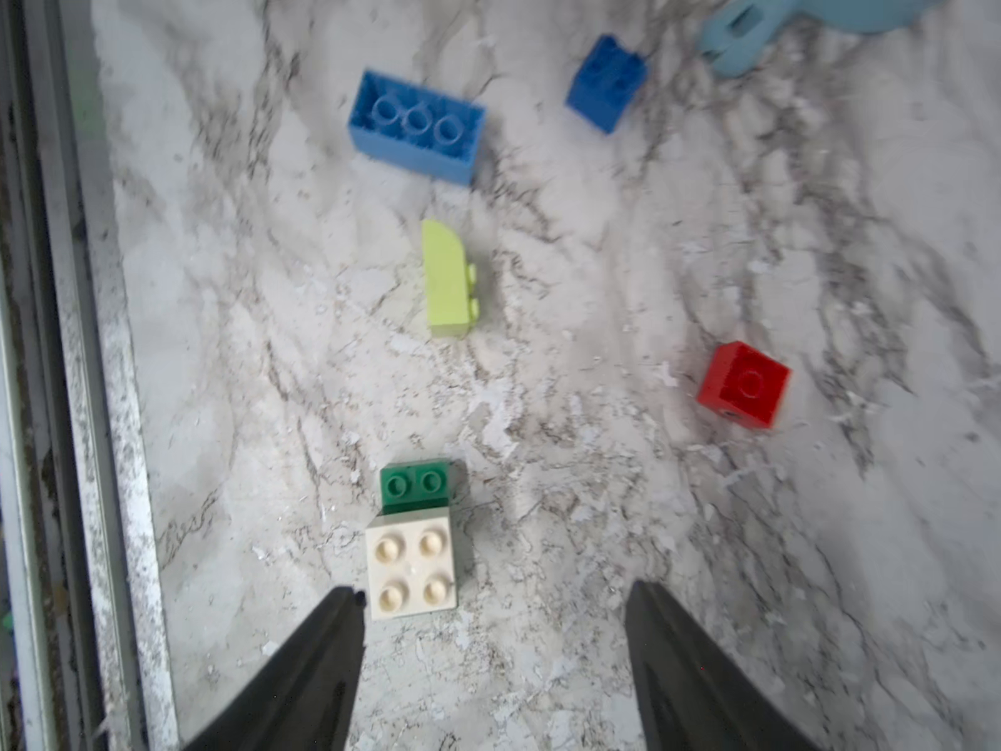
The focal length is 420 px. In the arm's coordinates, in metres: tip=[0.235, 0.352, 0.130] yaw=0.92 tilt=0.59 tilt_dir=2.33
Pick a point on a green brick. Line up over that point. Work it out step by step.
Green brick: at (413, 483)
Where the gripper would land: (460, 509)
Gap right in the picture: about -0.023 m
Gap up in the picture: about 0.014 m
Picture right, in the arm's axes = (cos(yaw), sin(yaw)) = (cos(0.92), sin(0.92)) = (0.606, 0.796)
Picture up, in the arm's axes = (-sin(yaw), cos(yaw)) = (-0.796, 0.606)
Move = gap right * picture right + gap up * picture up = -0.023 * (0.606, 0.796) + 0.014 * (-0.796, 0.606) = (-0.025, -0.010) m
Goal = tip + move = (0.235, 0.352) + (-0.025, -0.010) = (0.210, 0.342) m
Distance to move = sqrt((-0.025)^2 + (-0.010)^2) = 0.027 m
Lined up to begin with (within 0.02 m)? 0.027 >= 0.02, so no
